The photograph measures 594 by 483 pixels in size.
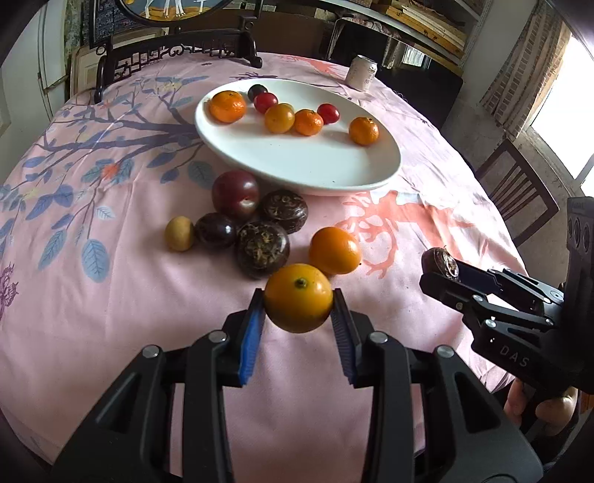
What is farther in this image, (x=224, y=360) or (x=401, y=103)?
(x=401, y=103)

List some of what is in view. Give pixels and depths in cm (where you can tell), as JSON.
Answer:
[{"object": "plum", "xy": [234, 193], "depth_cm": 16.1}, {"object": "white oval plate", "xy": [304, 167], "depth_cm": 23.1}, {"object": "yellow-orange citrus fruit", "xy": [297, 297], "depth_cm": 10.1}, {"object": "wooden chair", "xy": [516, 193]}]

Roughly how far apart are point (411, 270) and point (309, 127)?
195mm

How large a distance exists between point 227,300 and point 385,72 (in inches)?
110.59

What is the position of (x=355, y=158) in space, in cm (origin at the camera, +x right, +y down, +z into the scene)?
(7.3, -9.6, 26.6)

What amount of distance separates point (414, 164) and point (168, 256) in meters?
0.34

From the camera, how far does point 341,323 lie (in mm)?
92

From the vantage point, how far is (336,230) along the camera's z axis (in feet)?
0.53

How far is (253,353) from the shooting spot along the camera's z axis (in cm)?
8.3

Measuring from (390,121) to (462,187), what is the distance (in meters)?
0.19

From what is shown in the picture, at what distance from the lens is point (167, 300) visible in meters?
0.13

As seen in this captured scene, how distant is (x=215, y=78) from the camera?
33.1 cm

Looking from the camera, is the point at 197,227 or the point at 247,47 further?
the point at 247,47

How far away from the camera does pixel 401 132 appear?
1.215 ft

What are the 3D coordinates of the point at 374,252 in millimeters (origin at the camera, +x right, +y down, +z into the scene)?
(71, 16, 199)

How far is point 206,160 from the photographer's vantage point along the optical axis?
0.21m

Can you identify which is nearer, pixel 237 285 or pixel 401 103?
pixel 237 285

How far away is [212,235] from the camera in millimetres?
149
